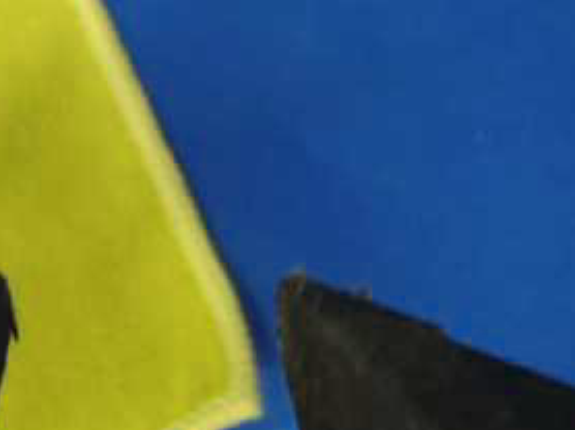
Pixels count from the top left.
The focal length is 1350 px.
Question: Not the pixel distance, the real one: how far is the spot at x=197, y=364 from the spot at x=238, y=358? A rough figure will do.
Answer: around 1 centimetre

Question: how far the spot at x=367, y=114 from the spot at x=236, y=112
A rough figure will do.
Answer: around 3 centimetres

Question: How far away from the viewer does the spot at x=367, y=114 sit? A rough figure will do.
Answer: around 31 centimetres

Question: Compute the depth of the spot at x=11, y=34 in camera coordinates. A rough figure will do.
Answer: around 30 centimetres

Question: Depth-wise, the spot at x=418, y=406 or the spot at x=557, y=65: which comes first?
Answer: the spot at x=418, y=406

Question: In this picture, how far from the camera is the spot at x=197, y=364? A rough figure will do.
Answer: around 28 centimetres

